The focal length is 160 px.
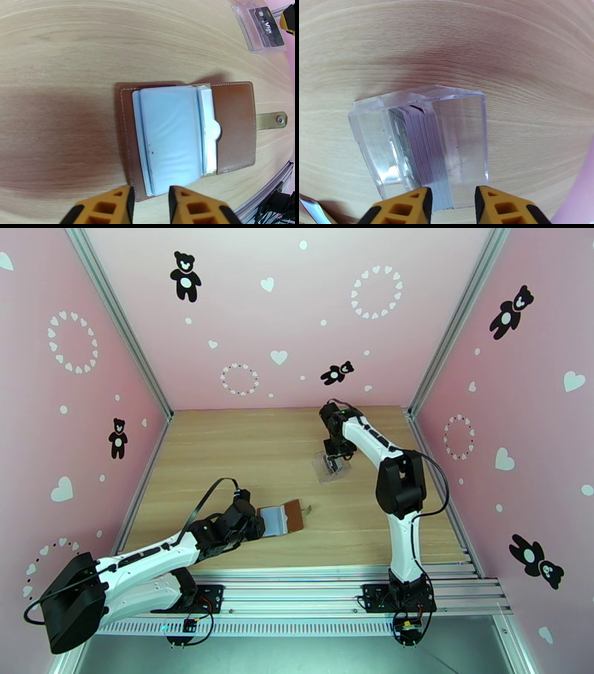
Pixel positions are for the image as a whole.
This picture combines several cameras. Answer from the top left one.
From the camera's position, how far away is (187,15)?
0.16 m

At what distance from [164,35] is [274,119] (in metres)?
0.17

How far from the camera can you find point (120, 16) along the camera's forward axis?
5.09 inches

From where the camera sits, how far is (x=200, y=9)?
17.5 cm

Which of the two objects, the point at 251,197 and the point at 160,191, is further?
the point at 251,197

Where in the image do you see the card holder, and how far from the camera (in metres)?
(236, 128), 0.153 metres

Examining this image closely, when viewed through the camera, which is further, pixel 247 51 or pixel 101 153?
pixel 247 51

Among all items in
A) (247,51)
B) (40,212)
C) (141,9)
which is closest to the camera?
(40,212)

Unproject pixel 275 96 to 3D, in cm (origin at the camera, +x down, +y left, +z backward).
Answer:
(-4.7, -30.8, -27.3)

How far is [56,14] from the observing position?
103mm

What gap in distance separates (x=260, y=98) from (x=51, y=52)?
0.32 m

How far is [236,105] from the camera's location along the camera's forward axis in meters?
0.15

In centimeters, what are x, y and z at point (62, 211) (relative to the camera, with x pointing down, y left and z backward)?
(8.9, 8.0, -10.2)

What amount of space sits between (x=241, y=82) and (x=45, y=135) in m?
0.20

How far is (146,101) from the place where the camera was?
125mm

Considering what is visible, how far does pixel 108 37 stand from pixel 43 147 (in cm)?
11.1

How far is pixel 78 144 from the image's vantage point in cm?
11.4

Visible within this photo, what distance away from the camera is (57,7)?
4.05 inches
